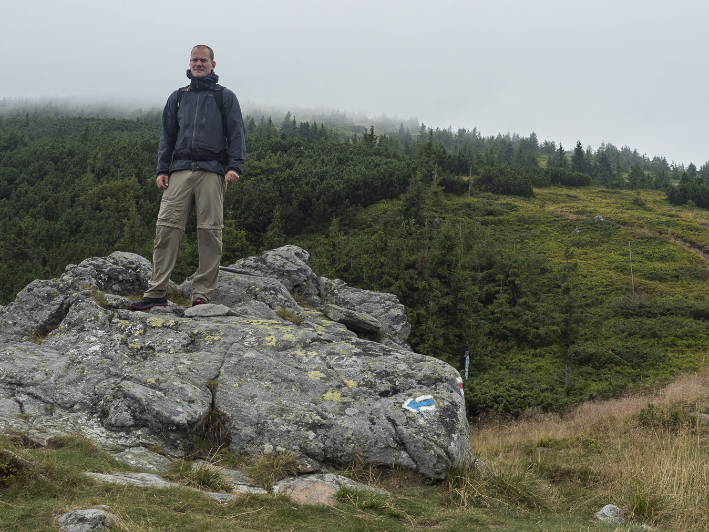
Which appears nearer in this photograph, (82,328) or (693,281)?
(82,328)

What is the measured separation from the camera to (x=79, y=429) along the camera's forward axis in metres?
6.27

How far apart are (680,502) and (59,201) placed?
8433 cm

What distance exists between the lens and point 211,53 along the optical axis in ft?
28.7

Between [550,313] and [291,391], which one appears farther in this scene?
[550,313]

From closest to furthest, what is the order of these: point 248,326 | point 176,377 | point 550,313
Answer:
1. point 176,377
2. point 248,326
3. point 550,313

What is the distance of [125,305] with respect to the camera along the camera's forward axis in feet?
30.6

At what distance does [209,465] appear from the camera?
5.56 m

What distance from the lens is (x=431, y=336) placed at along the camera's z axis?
94.1 feet

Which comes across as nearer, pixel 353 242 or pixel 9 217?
pixel 353 242

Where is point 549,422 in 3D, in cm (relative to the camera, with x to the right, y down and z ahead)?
(616, 495, 1656)

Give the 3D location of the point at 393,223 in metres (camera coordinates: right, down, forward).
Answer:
(4.96, -5.19, 66.78)

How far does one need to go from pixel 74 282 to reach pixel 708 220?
87636 millimetres

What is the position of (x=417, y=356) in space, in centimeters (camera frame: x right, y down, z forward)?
(92, 132, 780)

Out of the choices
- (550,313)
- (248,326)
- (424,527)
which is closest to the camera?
(424,527)

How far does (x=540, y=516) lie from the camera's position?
5443 millimetres

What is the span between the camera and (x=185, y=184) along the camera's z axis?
865cm

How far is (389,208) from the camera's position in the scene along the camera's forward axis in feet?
245

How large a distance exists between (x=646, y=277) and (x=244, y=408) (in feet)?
187

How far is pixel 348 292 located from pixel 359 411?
16474mm

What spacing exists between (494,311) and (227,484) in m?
40.3

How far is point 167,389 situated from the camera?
6642 mm

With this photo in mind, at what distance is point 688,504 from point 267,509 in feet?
13.8
